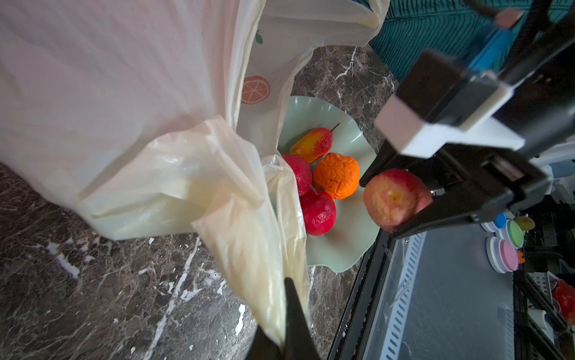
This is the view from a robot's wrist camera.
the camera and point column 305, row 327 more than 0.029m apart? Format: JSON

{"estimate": true}

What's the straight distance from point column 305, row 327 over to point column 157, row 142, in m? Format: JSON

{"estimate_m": 0.078}

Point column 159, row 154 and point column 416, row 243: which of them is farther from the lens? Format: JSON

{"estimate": "point column 416, row 243"}

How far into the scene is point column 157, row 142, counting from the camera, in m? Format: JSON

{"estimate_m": 0.072}

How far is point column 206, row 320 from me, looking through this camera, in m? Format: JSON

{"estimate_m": 0.226}

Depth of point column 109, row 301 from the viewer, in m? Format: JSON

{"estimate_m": 0.194}

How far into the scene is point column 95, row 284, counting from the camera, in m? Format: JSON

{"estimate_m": 0.193}

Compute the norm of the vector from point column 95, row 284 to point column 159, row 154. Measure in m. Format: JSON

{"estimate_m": 0.209}

